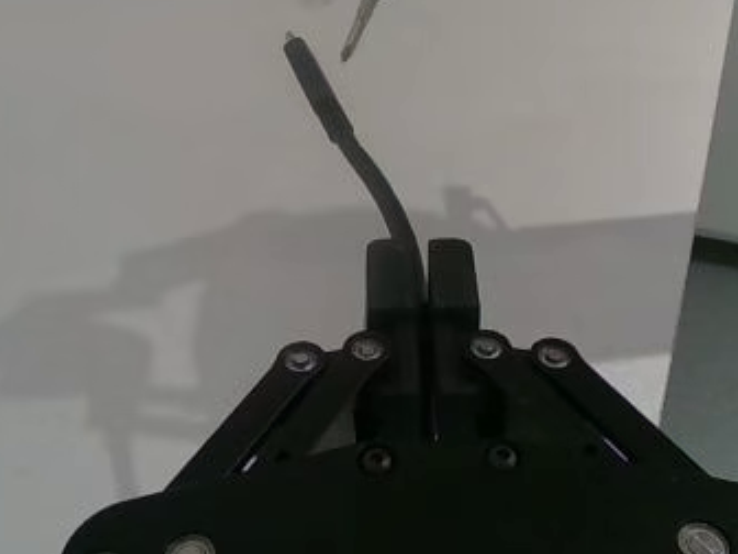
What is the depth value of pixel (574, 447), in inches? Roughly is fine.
approx. 5 in

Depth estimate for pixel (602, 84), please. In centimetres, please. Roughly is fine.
approx. 43 cm

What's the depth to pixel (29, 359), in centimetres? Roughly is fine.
approx. 32 cm

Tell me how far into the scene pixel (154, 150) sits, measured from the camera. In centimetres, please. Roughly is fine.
approx. 38 cm

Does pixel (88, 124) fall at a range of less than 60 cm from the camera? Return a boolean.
true

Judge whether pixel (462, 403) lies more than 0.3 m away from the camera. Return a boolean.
false

